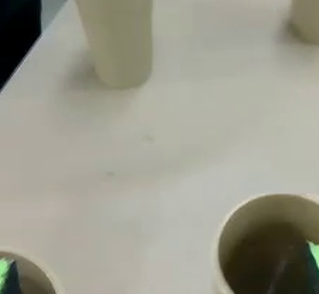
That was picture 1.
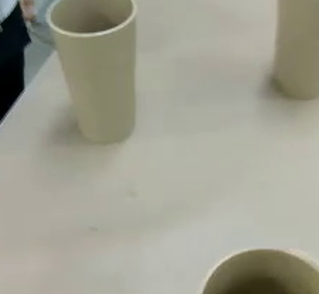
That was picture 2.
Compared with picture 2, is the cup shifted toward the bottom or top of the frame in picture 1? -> top
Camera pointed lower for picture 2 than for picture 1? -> no
